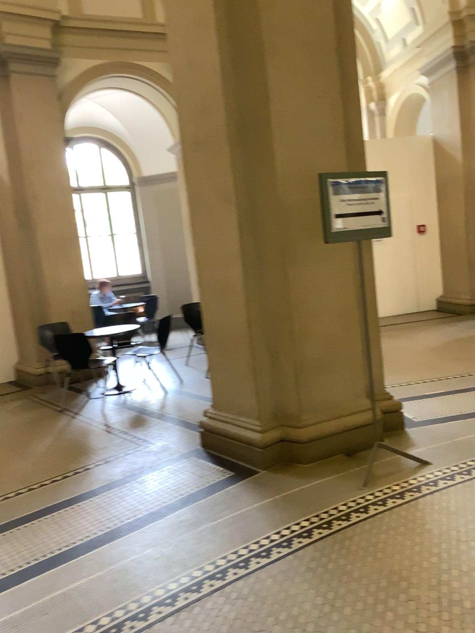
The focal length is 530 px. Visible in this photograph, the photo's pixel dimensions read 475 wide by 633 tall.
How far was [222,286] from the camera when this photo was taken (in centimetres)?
356

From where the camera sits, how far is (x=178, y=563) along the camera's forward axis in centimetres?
247

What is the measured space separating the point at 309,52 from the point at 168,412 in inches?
126

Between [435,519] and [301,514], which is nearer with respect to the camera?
[435,519]

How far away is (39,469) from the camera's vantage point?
12.6 ft

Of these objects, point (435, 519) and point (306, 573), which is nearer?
point (306, 573)

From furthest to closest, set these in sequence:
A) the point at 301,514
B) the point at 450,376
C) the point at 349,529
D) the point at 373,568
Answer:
the point at 450,376
the point at 301,514
the point at 349,529
the point at 373,568

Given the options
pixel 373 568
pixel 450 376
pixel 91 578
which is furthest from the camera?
pixel 450 376

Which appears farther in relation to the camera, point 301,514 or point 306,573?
point 301,514

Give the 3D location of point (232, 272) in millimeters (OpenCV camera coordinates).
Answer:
(-39, -279, 3457)

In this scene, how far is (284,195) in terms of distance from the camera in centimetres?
341

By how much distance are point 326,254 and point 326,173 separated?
0.54 m

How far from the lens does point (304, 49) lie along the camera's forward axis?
340 cm

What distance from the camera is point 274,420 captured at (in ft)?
11.9

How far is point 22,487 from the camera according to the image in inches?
140

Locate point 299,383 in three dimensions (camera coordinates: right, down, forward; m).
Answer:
(0.41, 0.46, 3.57)

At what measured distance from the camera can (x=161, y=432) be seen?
4414 millimetres

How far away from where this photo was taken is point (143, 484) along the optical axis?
3.41 meters

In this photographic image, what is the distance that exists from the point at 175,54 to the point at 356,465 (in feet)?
9.54

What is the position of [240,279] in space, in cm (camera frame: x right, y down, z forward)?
(1, -23, 345)

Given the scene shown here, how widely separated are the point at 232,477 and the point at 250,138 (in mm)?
2170

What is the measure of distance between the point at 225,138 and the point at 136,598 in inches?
104

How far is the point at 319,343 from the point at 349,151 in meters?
1.38
